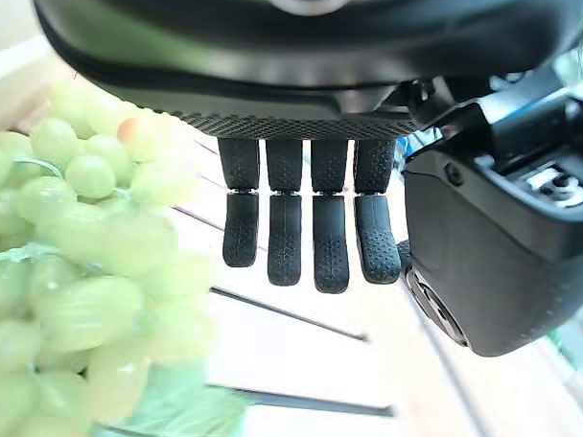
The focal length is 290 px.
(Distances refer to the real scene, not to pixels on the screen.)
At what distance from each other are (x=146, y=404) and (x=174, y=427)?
0.054 ft

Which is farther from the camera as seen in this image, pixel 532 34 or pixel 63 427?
pixel 63 427

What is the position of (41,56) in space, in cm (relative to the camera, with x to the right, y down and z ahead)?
(-13.9, -9.1, 16.9)

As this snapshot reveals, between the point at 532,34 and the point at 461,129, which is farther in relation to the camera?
the point at 461,129

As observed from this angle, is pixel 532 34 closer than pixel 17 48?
Yes

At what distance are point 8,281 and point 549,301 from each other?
0.481 feet

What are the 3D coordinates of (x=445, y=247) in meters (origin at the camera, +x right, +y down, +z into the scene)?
(0.045, 0.008, 0.082)

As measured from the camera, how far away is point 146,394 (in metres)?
0.12

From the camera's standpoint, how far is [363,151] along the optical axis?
120 millimetres

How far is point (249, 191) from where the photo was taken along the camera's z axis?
0.439 ft

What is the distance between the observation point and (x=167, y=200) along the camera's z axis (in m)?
0.14

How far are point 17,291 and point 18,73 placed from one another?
13.0cm

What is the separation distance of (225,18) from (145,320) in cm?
9.5

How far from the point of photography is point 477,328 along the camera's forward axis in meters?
0.09

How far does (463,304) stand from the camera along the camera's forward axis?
8.7 cm

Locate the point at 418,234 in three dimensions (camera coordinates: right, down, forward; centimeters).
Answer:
(4.1, 0.5, 9.3)

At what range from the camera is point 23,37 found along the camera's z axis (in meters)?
0.16

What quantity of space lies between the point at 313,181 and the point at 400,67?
0.09 meters

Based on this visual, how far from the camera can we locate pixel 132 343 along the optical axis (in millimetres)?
97

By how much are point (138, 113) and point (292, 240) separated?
0.10m

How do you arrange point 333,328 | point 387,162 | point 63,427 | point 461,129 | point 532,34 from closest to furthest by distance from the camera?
1. point 532,34
2. point 461,129
3. point 63,427
4. point 387,162
5. point 333,328

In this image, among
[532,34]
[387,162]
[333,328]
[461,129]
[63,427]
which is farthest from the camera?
[333,328]

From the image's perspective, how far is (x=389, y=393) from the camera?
234mm
